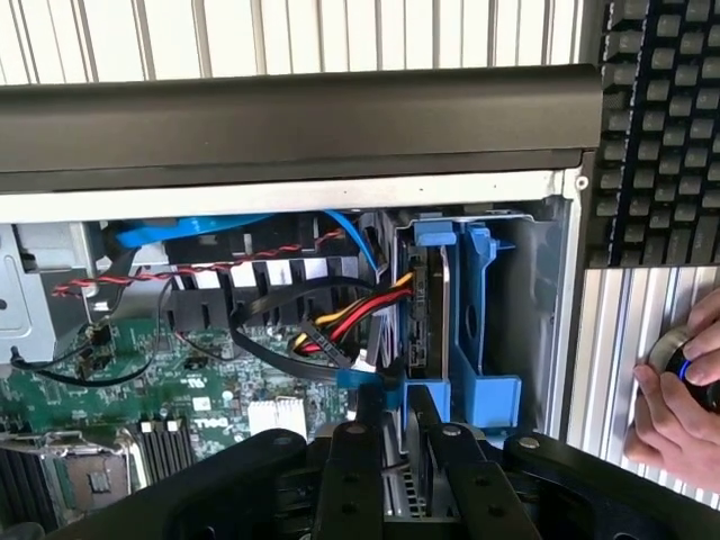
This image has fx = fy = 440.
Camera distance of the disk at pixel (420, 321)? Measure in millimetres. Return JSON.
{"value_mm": 199}

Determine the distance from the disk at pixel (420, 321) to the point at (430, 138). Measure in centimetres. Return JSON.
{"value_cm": 8}

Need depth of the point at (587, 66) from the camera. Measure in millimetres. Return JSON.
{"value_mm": 163}

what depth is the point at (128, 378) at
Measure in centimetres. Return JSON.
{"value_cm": 33}

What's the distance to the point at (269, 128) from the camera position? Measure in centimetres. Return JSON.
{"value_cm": 16}

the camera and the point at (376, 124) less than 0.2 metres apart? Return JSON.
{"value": true}

